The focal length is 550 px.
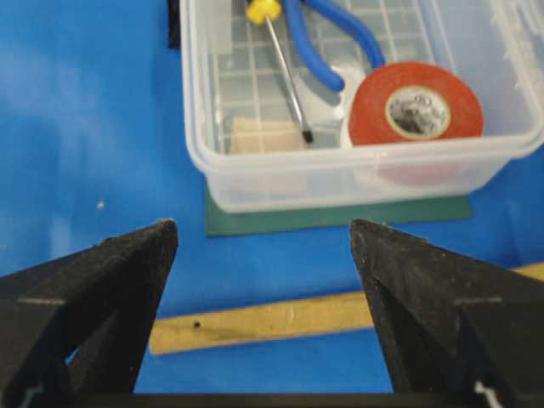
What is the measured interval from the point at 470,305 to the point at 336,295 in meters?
0.23

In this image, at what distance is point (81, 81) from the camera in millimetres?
384

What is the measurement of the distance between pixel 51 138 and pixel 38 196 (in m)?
0.04

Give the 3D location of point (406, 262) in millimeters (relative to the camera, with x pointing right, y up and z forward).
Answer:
(28, -10, 111)

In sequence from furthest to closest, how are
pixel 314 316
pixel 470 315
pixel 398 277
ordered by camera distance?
1. pixel 314 316
2. pixel 398 277
3. pixel 470 315

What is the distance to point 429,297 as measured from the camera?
0.10 meters

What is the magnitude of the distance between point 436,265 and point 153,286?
68 mm

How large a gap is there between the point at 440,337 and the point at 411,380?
25 mm

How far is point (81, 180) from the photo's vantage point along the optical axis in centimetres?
35.3

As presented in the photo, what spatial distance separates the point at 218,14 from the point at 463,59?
0.568 ft

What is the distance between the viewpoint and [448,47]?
0.38 meters

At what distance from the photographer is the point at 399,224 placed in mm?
342

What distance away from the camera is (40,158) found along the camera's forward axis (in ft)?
1.18

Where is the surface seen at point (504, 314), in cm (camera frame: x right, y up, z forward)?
(3.6, -1.5, 8.3)

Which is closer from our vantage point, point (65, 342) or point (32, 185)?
point (65, 342)

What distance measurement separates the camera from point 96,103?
14.80 inches

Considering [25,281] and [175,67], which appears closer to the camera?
[25,281]

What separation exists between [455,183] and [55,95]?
0.27m

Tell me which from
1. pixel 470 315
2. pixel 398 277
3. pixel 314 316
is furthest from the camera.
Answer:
pixel 314 316

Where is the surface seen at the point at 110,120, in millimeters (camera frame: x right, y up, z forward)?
(-106, 61, 370)

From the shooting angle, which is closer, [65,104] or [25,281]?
[25,281]

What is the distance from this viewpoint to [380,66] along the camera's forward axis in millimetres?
343

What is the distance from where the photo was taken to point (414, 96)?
334 mm
